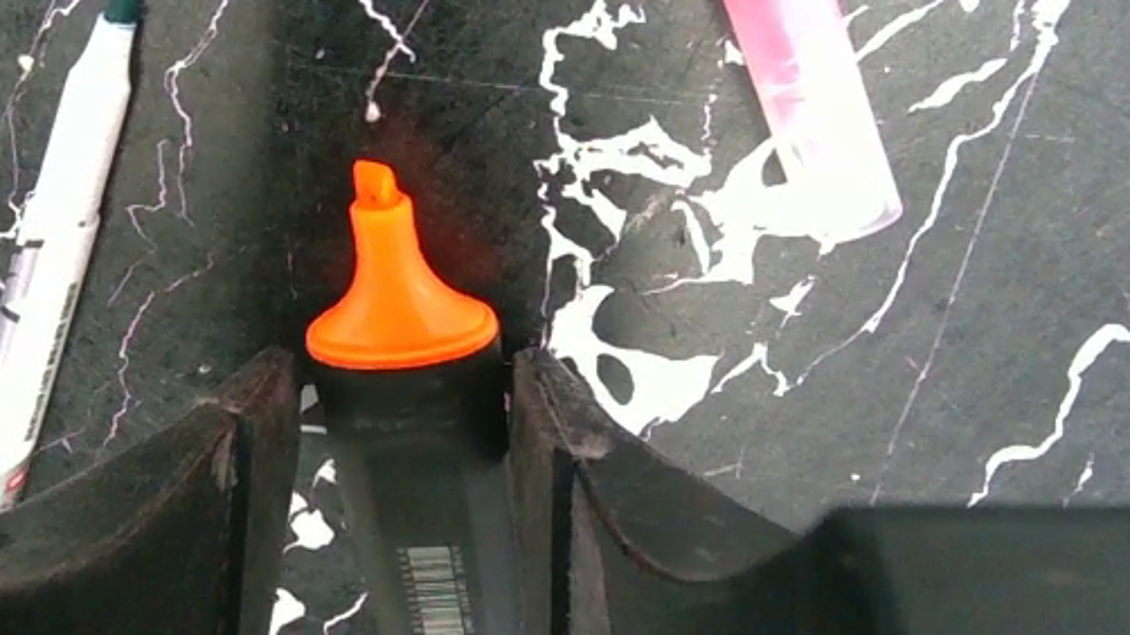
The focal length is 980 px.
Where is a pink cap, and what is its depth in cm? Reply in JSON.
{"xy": [806, 86], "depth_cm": 12.1}
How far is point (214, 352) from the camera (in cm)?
15.3
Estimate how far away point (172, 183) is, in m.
0.140
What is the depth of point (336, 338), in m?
0.134
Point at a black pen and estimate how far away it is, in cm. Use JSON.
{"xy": [428, 539], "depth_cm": 14.8}
